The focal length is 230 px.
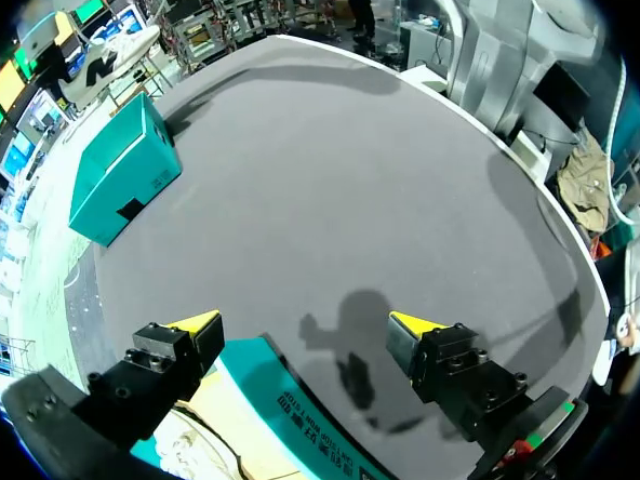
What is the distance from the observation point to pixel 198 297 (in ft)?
1.091

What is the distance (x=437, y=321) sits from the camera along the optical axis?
0.281 m

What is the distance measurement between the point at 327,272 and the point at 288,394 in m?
0.175

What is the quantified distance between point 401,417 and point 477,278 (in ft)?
0.779

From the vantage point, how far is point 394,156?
38.8 cm

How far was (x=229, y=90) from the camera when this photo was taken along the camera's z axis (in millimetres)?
555

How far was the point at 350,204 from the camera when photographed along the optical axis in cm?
36.2

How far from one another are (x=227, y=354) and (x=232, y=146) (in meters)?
0.420

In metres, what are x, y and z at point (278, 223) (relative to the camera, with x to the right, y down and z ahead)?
(-0.067, -0.027, 0.364)

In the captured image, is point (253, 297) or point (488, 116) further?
point (488, 116)

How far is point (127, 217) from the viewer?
0.397 m

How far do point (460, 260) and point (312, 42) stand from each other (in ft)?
2.972

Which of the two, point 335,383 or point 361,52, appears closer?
point 335,383

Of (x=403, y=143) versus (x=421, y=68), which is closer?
(x=403, y=143)

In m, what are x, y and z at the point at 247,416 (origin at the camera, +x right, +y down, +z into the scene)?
(-0.107, 0.264, 0.253)

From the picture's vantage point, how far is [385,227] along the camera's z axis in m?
0.341

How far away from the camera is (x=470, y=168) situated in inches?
14.31

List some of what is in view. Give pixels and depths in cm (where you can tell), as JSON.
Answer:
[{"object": "shoe", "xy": [199, 455]}, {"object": "box wall", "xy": [303, 409], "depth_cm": 22.0}]
